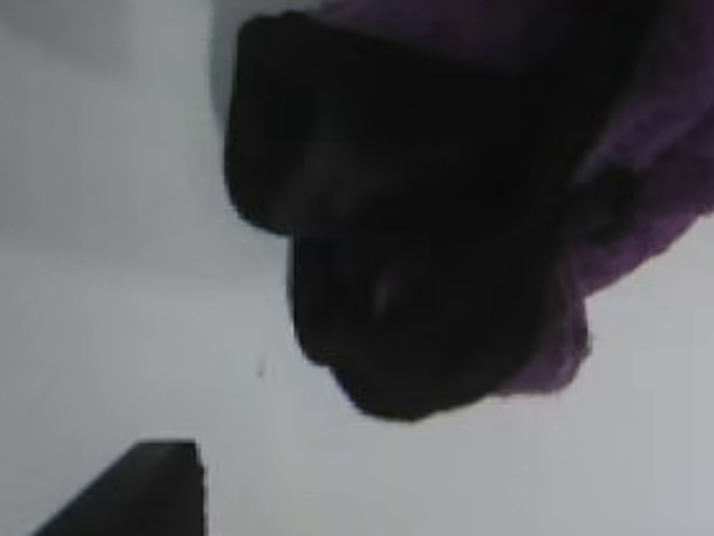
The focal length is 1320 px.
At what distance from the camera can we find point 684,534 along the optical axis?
218 millimetres

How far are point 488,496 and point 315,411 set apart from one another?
3.2 cm

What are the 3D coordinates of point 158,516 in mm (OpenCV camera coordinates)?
(-16, 20, 108)

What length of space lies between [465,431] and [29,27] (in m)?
0.094

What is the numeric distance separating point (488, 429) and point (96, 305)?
0.067m

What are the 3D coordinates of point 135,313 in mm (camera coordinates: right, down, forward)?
(-36, 7, 220)

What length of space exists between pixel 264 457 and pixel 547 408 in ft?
0.158

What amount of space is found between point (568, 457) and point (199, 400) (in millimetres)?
62

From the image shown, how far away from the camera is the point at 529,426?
0.711ft

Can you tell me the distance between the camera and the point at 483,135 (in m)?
0.166

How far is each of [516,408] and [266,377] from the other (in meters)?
0.041

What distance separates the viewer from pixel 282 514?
0.228 metres

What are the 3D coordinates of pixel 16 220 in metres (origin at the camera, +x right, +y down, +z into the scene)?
(-0.054, -0.008, 0.218)

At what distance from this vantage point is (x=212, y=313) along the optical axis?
0.218 meters

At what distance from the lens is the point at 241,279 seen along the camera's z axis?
0.215m

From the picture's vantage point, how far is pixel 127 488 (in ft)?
0.358

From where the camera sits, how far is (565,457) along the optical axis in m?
0.217

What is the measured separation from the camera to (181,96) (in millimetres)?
206
